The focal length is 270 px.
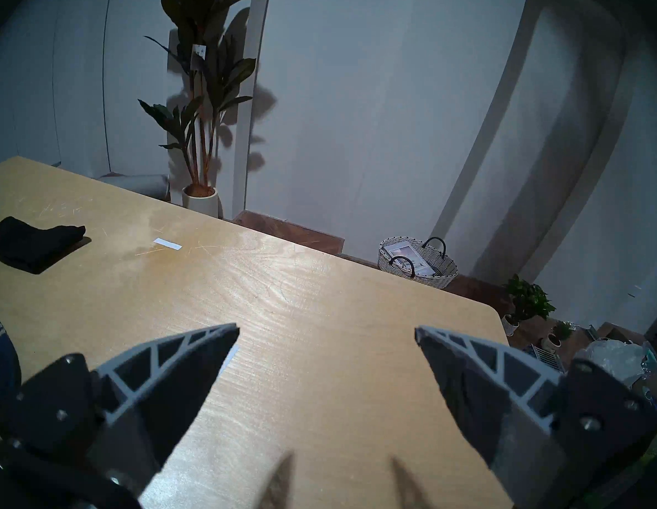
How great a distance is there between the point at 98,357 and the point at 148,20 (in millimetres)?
2189

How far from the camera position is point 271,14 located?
131.2cm

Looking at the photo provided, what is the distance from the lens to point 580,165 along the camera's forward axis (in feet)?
4.569

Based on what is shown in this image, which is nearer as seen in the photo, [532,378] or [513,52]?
[532,378]

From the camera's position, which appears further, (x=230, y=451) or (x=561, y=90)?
(x=561, y=90)

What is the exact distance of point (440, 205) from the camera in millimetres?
1546

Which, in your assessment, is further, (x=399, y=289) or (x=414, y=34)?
(x=414, y=34)

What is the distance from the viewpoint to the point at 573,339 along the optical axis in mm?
1612

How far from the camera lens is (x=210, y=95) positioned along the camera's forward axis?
4.344ft

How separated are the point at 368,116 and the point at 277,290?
1477 mm

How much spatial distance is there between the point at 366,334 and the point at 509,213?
179.2cm

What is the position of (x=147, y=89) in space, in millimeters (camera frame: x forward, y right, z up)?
(1615, -1255, 1144)

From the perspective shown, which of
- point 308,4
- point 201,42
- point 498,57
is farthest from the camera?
point 308,4

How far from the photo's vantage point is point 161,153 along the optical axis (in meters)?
1.869

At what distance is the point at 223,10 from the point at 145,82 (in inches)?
33.10

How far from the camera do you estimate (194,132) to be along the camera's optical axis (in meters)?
1.446

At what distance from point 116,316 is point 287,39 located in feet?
5.582

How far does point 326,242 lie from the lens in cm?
192.3

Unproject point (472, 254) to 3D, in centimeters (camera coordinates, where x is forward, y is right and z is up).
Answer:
(187.1, 103.1, 0.2)

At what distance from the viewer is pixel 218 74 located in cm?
128.5

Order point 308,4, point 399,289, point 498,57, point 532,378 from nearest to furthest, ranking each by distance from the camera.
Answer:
point 532,378
point 399,289
point 498,57
point 308,4

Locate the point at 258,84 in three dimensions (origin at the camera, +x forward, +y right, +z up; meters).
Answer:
(1.543, -0.428, 1.039)

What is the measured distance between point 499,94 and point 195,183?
6.085 feet
